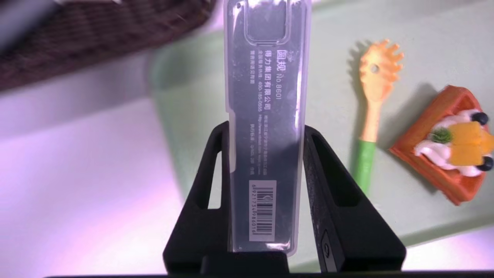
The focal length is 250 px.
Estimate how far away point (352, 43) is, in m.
0.25
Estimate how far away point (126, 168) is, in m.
0.26
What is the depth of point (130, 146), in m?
0.26
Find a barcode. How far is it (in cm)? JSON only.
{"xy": [261, 187], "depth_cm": 15.4}
